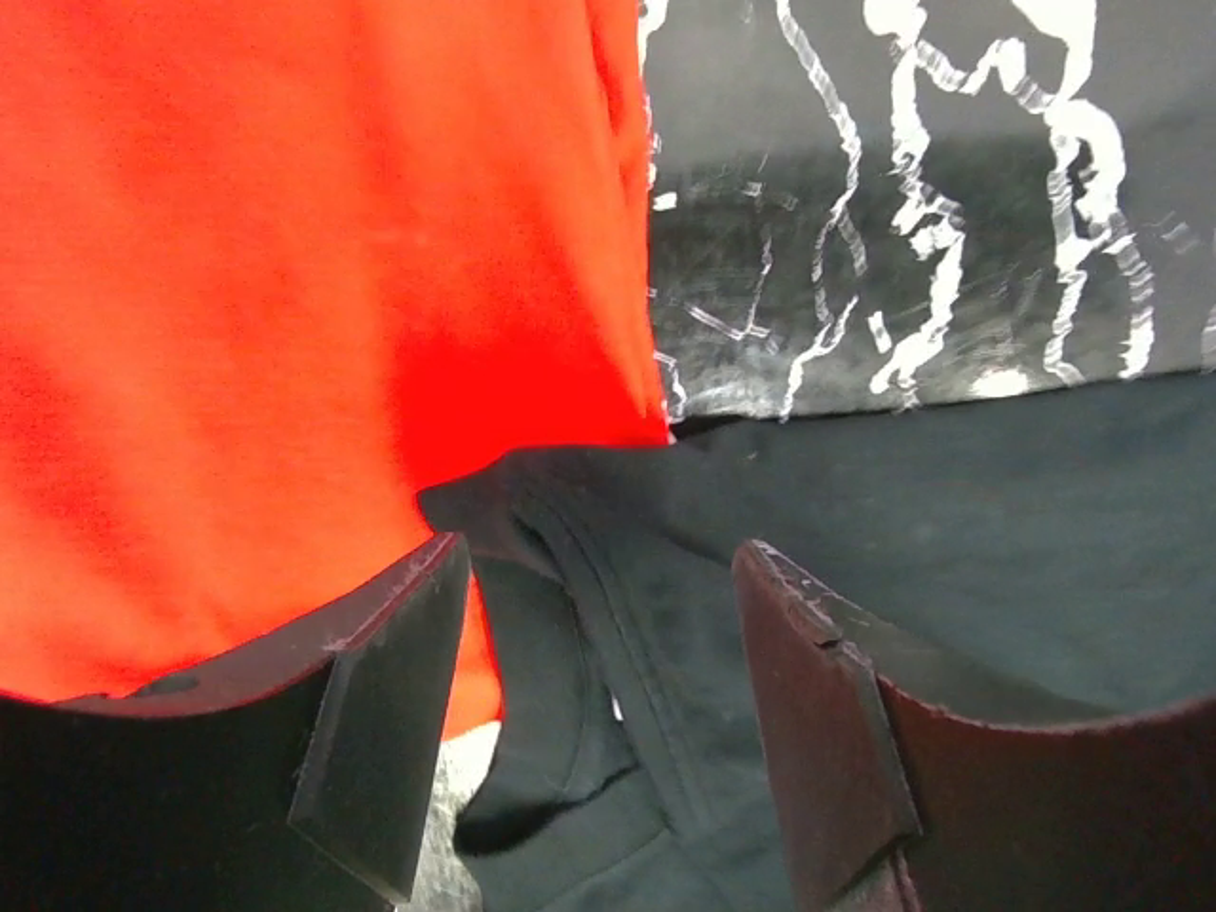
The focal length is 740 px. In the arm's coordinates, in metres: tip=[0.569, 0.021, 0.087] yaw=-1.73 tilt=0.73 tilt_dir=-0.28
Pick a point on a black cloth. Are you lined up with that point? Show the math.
Black cloth: pixel (1032, 532)
Going straight down, the gripper lands at: (583, 509)
Offset right in the image ≈ 0.146 m
Offset up in the image ≈ -0.014 m
Image right, in the arm's axes = (cos(yaw), sin(yaw)) = (cos(-1.73), sin(-1.73)) = (-0.159, -0.987)
Image up, in the arm's axes = (-sin(yaw), cos(yaw)) = (0.987, -0.159)
Move = offset right × image right + offset up × image up = 0.146 × (-0.159, -0.987) + (-0.014) × (0.987, -0.159) = (-0.037, -0.142) m
Goal = tip + move = (0.569, 0.021) + (-0.037, -0.142) = (0.532, -0.121) m
Length of the move = √((-0.037)² + (-0.142)²) = 0.147 m
Lined up (within 0.02 m)? 0.147 ≥ 0.02, so no
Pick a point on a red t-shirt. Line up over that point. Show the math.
Red t-shirt: pixel (323, 242)
Going straight down, the gripper lands at: (583, 509)
Offset right in the image ≈ -0.064 m
Offset up in the image ≈ 0.067 m
Image right, in the arm's axes = (cos(yaw), sin(yaw)) = (cos(-1.73), sin(-1.73)) = (-0.159, -0.987)
Image up, in the arm's axes = (-sin(yaw), cos(yaw)) = (0.987, -0.159)
Move = offset right × image right + offset up × image up = -0.064 × (-0.159, -0.987) + 0.067 × (0.987, -0.159) = (0.076, 0.053) m
Goal = tip + move = (0.569, 0.021) + (0.076, 0.053) = (0.645, 0.074) m
Length of the move = √(0.076² + 0.053²) = 0.093 m
Lined up before the move (within 0.02 m)? 0.093 ≥ 0.02, so no
